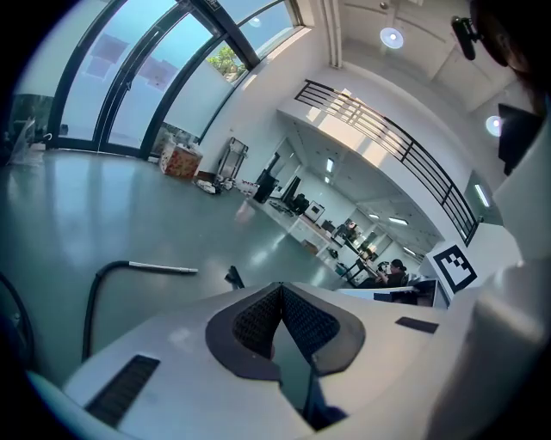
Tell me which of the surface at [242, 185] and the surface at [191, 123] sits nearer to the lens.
The surface at [191, 123].

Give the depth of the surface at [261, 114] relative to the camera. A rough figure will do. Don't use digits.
Two hundred sixty centimetres.

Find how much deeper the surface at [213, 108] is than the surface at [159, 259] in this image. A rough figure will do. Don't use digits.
One hundred nineteen centimetres.

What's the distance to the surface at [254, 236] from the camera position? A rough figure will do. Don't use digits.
One hundred ninety-two centimetres.

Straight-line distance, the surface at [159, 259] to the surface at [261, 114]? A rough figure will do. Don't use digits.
Three hundred thirty-nine centimetres.

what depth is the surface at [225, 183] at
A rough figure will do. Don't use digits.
Two hundred eighty-nine centimetres.

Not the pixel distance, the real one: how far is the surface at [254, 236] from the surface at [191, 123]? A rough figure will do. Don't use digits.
Two hundred forty-one centimetres.

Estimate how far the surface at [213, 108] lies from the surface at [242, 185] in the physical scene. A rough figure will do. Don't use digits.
Two hundred eighteen centimetres.

